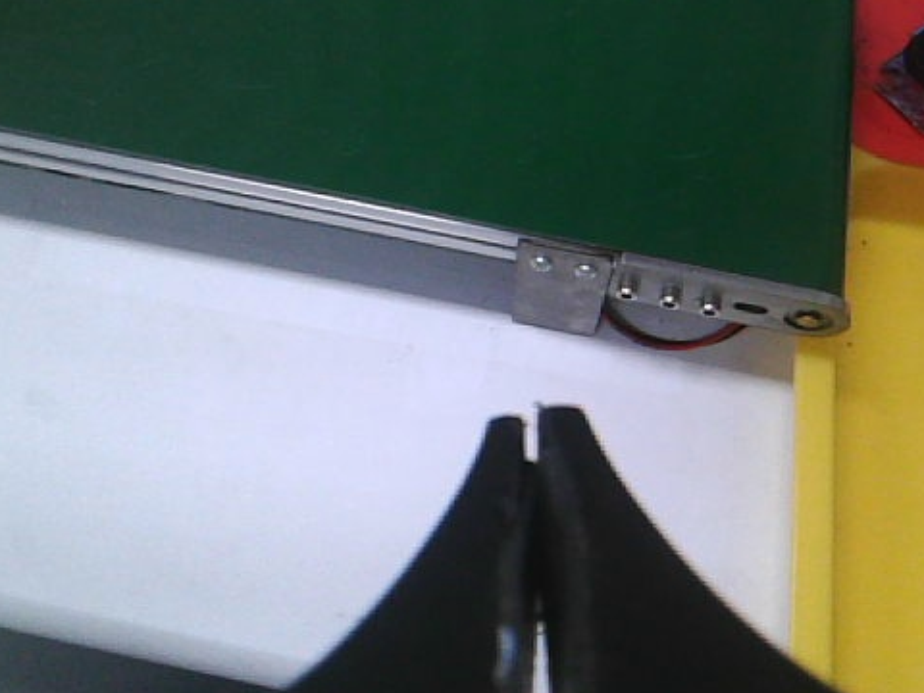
(1) After a vertical cut through the gripper's center, which piece, right or left, should I keep to get rid of the long green conveyor belt at column 222, row 24?
Solution: right
(2) Which half of the photo, right or left, would you crop off to get rid of the long green conveyor belt at column 222, row 24?
Solution: left
